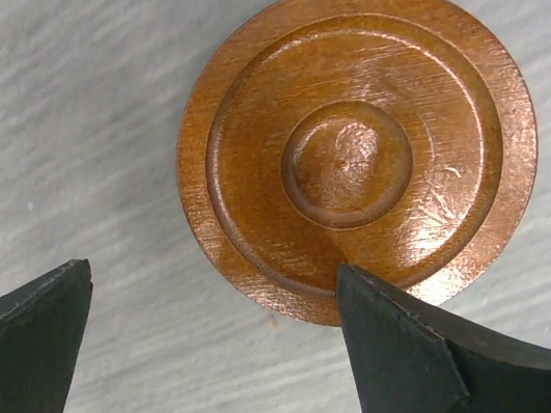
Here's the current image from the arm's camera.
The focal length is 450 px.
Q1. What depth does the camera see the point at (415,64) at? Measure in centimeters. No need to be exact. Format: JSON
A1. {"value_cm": 14}

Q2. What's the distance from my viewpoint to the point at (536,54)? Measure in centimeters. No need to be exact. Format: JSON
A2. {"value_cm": 14}

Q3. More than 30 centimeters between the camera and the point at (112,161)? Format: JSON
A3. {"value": false}

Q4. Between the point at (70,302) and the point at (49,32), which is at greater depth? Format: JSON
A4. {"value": "point at (49,32)"}

